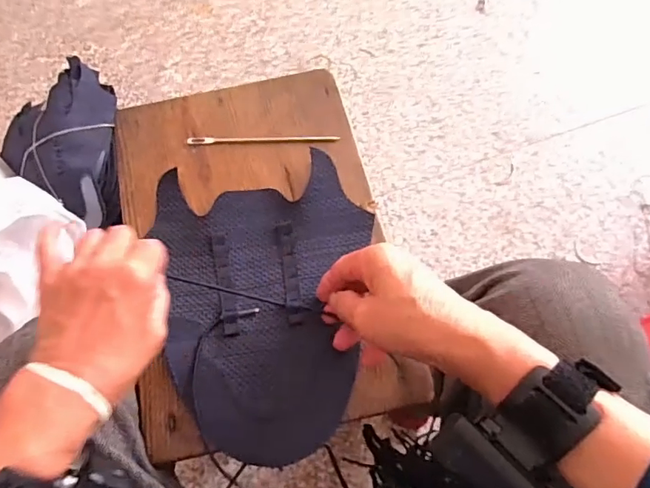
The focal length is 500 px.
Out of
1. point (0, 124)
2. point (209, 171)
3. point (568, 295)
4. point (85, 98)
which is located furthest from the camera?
point (0, 124)

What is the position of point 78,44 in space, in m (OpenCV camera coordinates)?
(-0.520, -0.420, 0.981)

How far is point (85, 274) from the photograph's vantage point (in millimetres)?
302

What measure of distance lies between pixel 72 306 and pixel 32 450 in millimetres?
80

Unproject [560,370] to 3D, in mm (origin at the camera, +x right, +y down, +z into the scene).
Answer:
(121, 65, 276)

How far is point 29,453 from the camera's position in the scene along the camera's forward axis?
0.255 m

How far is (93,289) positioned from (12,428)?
0.085 meters

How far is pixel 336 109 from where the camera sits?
48.9 cm

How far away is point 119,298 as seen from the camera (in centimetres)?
29.5

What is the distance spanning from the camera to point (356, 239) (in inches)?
17.43

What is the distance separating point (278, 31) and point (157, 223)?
2.385 ft

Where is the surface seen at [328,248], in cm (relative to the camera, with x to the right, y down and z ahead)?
(0.2, 0.3, 43.6)

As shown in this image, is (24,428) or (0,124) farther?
(0,124)

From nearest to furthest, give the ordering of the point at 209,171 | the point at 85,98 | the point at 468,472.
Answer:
the point at 468,472 → the point at 209,171 → the point at 85,98

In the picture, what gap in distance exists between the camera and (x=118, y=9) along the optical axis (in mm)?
1036

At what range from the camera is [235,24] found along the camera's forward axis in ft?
3.327

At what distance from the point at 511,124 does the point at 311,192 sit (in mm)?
677

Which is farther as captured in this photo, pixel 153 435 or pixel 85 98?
pixel 85 98

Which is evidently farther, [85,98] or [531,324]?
[85,98]

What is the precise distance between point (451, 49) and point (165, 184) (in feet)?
2.591

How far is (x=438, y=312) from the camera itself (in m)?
0.306

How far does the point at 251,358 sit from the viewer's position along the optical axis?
15.79 inches

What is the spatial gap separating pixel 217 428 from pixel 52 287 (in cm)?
16.3
